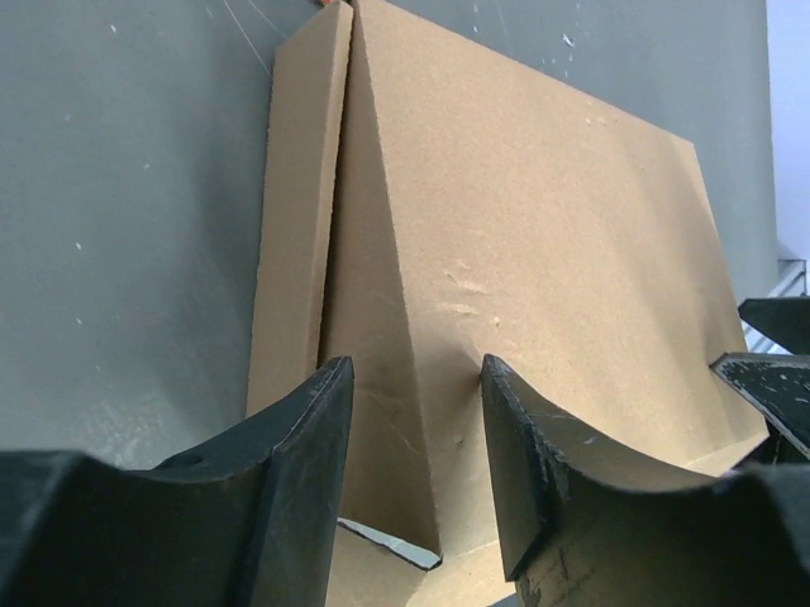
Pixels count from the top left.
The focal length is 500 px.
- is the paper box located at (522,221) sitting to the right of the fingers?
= Yes.
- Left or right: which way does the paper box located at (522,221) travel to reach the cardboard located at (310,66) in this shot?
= left
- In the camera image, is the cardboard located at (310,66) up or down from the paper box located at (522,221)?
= up
